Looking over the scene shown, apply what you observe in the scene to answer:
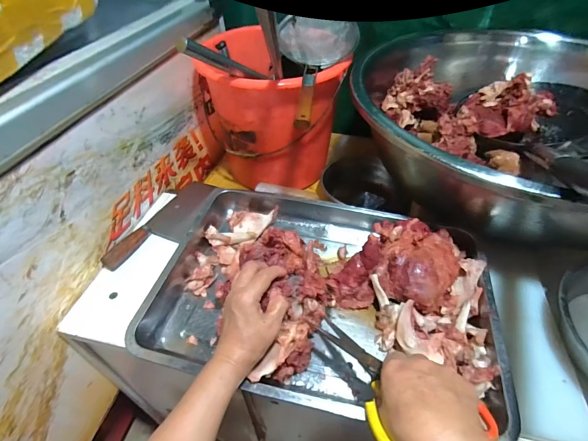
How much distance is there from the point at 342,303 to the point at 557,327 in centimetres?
32.6

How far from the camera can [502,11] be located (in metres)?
0.88

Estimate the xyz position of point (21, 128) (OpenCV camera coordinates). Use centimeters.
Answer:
(-37.0, -12.4, 44.1)

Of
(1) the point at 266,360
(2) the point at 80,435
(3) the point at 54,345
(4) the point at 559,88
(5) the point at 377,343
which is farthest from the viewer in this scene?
(4) the point at 559,88

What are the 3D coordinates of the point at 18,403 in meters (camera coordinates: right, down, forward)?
(-0.412, 0.273, 0.486)

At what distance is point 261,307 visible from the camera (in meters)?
0.42

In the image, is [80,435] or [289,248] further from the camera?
[80,435]

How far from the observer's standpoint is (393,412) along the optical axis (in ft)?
0.92

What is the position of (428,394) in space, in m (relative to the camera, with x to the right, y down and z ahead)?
(0.117, 0.151, 0.282)

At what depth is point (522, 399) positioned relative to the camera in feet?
1.49

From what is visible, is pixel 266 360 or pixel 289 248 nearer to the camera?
pixel 266 360

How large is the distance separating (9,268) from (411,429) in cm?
52.7

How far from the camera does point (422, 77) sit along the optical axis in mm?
814

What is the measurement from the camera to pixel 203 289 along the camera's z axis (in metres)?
0.54

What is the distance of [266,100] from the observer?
68.6 cm

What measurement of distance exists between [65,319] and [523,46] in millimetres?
1054

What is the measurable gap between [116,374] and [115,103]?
1.771ft

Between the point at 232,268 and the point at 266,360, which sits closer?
the point at 266,360

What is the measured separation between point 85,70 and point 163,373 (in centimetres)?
62.9

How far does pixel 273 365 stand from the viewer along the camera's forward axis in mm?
398

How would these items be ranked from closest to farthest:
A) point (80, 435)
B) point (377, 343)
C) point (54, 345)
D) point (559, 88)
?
point (377, 343) → point (54, 345) → point (80, 435) → point (559, 88)

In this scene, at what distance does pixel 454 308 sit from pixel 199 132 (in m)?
0.77

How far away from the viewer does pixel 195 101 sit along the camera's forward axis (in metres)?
0.88
